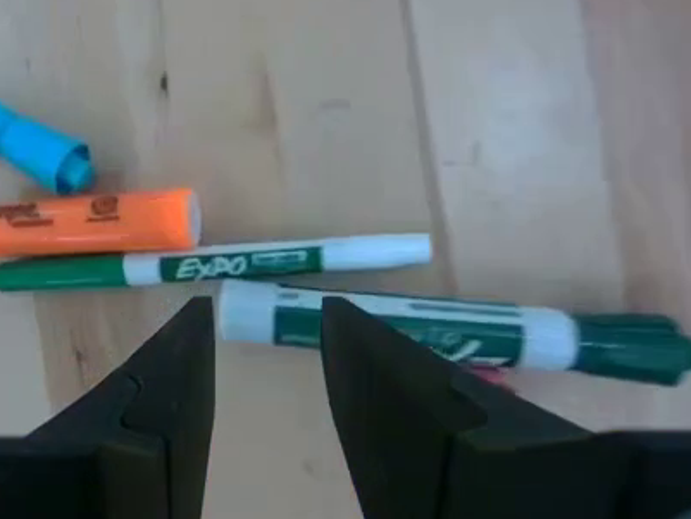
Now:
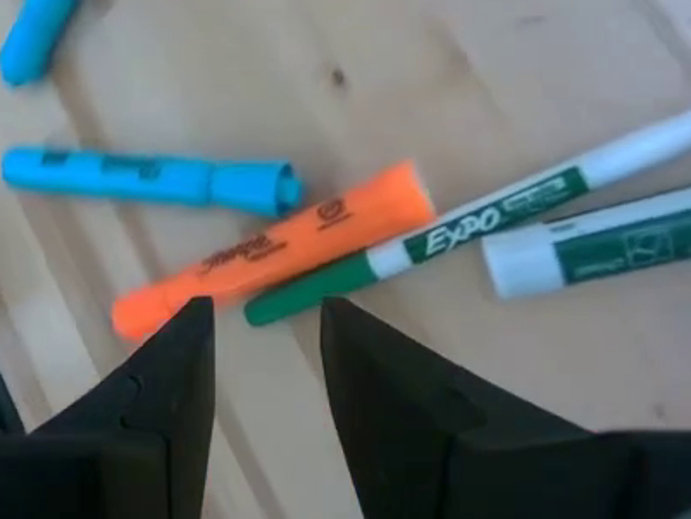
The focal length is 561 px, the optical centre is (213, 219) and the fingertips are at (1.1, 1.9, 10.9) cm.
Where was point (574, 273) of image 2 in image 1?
[281, 337]
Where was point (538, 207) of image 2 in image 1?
[278, 270]
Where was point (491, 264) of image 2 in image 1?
[223, 305]
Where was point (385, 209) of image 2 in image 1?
[153, 224]
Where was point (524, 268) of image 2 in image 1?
[247, 318]
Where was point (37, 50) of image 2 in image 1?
out of view
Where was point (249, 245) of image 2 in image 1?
[17, 210]
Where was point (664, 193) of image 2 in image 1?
[370, 295]
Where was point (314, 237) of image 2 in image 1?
[81, 225]
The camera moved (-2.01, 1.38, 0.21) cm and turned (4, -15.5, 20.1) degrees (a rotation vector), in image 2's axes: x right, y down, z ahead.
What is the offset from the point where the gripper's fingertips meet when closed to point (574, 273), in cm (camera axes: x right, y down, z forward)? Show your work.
In image 1: (281, 337)
Lens distortion: small
With the camera's turn undone = (281, 337) rotated by (-4, 15.5, -20.1) degrees = (493, 328)
Shift in x = 493 - 574 = -81 px
Pixels from centre = 493 - 213 = 280 px
Depth = (focal length · move right - pixels from centre · move ahead) / shift = (561 · (-2.01) - 280 · 0.21) / (-81) = (-1127.61 - 58.8) / (-81) = -1186.41 / (-81) = 14.6 cm
Right of the camera = (x - centre x) · depth / focal length = (574 - 213) · 14.6 / 561 = 9.4 cm
Down from the camera = (y - centre y) · depth / focal length = (273 - 219) · 14.6 / 561 = 1.4 cm
From the fingertips = (right, down, depth) - fingertips = (9.4, 1.4, 14.6) - (1.1, 1.9, 10.9) = (8.3, -0.5, 3.7) cm
Between the fingers? no
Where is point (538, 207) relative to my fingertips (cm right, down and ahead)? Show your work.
In image 1: (278, 270)
Lens distortion: small
With the camera's turn undone = (278, 270) rotated by (-4, 15.5, -20.1) degrees = (461, 259)
Shift in x = 461 - 538 = -77 px
Pixels from centre = 461 - 213 = 248 px
Depth = (focal length · move right - pixels from centre · move ahead) / shift = (561 · (-2.01) - 248 · 0.21) / (-77) = (-1127.61 - 52.08) / (-77) = -1179.69 / (-77) = 15.3 cm
Right of the camera = (x - centre x) · depth / focal length = (538 - 213) · 15.3 / 561 = 8.9 cm
Down from the camera = (y - centre y) · depth / focal length = (207 - 219) · 15.3 / 561 = -0.3 cm
From the fingertips = (right, down, depth) - fingertips = (8.9, -0.3, 15.3) - (1.1, 1.9, 10.9) = (7.8, -2.2, 4.4) cm
Between the fingers? no
